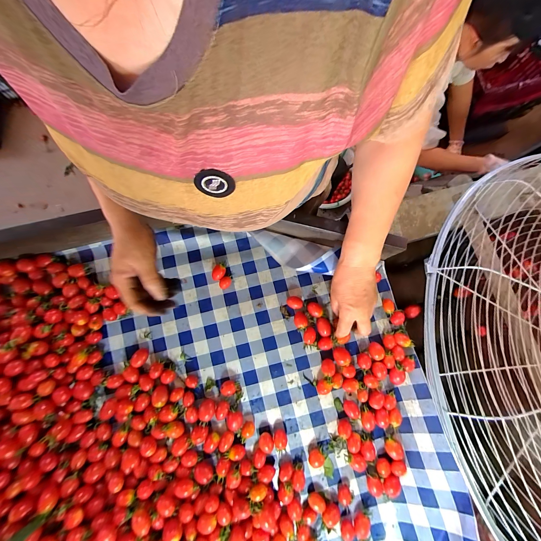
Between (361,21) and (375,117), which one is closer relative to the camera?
(361,21)

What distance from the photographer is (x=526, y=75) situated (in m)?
1.260

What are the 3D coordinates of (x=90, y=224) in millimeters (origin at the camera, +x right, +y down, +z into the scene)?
(-292, -75, 389)

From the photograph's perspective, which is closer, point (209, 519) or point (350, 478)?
point (209, 519)

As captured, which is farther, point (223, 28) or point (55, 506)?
point (55, 506)

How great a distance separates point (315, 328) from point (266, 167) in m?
0.326

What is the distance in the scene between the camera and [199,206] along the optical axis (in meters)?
0.248

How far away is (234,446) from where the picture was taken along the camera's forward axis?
41.0 cm

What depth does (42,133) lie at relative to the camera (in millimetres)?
1440

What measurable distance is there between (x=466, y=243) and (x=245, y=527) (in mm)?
640

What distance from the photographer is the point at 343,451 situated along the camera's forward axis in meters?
0.420

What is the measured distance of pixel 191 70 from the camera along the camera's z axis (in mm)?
152

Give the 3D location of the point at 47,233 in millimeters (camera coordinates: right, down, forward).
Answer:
(-366, -60, 393)

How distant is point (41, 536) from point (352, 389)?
50.8 centimetres

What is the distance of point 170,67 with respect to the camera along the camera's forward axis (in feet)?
0.502

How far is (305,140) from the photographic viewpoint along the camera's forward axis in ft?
0.595

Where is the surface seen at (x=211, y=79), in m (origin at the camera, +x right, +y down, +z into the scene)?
(-0.038, -0.123, 0.155)

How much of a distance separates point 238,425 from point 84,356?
0.290 meters

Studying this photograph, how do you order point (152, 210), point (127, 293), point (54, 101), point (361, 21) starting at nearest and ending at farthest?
1. point (361, 21)
2. point (54, 101)
3. point (152, 210)
4. point (127, 293)

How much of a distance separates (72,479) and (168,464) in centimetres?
14.3

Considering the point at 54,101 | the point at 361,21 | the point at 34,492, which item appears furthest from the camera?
the point at 34,492

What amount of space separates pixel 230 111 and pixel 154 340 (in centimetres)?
41.0

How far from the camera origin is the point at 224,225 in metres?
0.268
